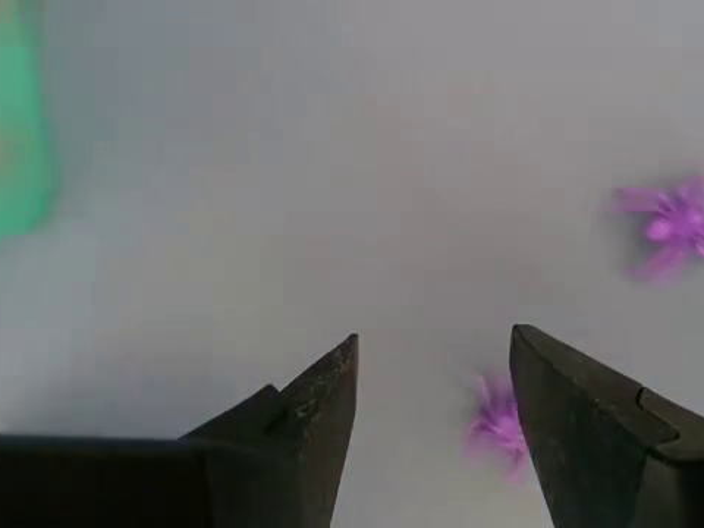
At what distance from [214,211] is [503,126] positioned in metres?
0.086

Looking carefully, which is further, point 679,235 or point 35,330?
point 35,330

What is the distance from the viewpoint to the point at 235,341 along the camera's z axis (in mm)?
146

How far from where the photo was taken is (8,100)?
15.8 centimetres

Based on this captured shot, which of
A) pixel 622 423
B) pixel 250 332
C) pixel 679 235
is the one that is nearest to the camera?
pixel 622 423

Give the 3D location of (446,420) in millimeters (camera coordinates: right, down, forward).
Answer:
(27, 44, 133)

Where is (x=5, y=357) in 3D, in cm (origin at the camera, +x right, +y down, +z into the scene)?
(-11.6, 3.1, 16.5)

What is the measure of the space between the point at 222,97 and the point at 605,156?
0.352 ft

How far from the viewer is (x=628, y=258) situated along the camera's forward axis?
119 millimetres

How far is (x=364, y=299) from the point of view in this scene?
0.135 m

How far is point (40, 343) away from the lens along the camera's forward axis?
0.162 meters

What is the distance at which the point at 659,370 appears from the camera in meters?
0.119

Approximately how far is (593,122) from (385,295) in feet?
0.234

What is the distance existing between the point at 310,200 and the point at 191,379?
6.7 centimetres

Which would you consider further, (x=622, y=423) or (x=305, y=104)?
(x=305, y=104)

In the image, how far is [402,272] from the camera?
5.21 inches

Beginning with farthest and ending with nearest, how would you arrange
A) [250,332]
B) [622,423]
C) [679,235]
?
[250,332] > [679,235] > [622,423]

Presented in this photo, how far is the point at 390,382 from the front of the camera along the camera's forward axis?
0.135 metres

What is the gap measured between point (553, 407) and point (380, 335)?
61 mm

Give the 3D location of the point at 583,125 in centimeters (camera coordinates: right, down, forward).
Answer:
(6.0, -3.6, 11.9)

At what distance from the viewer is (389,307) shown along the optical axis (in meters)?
0.134

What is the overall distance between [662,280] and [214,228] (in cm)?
12.5

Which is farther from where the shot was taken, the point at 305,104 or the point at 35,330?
the point at 35,330
